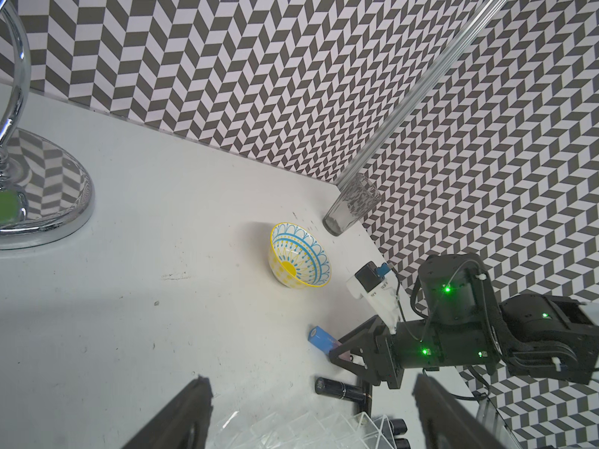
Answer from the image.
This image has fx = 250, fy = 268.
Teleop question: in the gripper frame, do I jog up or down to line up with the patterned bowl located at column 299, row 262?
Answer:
Down.
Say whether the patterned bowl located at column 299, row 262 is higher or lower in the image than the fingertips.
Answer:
Higher.
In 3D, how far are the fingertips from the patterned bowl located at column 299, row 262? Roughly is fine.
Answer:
Approx. 14 inches.
